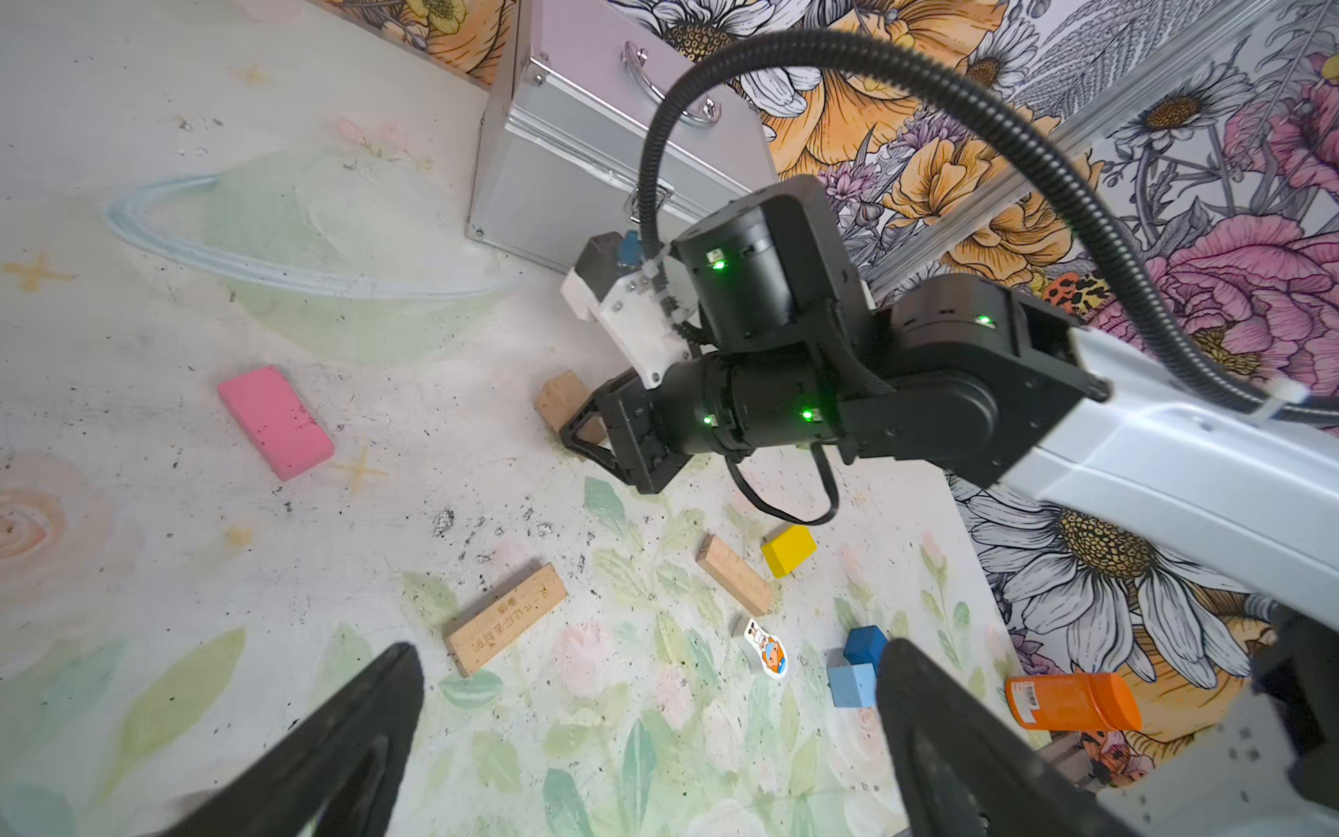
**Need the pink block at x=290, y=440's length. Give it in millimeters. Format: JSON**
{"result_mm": 64}

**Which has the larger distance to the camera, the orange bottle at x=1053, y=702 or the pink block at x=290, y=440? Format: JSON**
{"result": "orange bottle"}

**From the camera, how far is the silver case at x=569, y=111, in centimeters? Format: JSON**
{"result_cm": 33.7}

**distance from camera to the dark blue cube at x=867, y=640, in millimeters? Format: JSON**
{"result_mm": 449}

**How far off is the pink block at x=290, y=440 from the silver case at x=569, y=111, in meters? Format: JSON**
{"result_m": 0.270}

